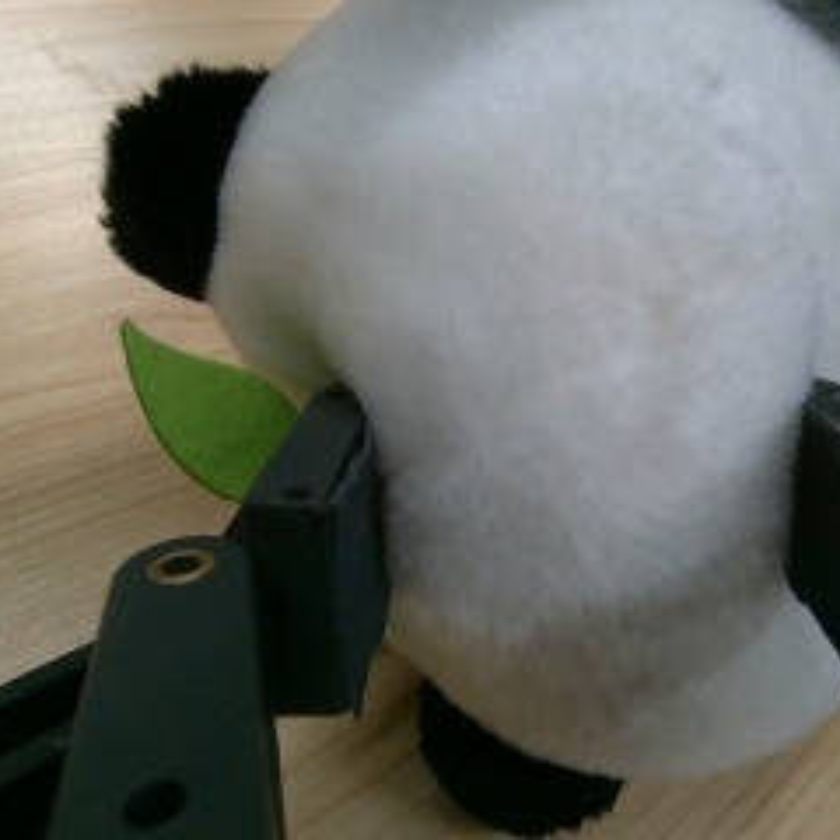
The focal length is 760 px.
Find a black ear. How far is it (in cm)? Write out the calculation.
Location: (169, 134)
Edges: (141, 270), (196, 67)
Span in pixels = √((196 - 141)² + (270 - 67)²) = 210 px
Real span ≈ 2.8 cm
Depth = focal length · real span / span in pixels = 760 · 2.8 / 210 = 10.1 cm
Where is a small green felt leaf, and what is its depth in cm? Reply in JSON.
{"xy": [222, 418], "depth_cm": 10.2}
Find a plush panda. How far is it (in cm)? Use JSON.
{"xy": [561, 218], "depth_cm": 7.7}
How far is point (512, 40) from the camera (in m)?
0.079
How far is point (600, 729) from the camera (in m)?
0.090
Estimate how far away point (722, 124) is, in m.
0.080
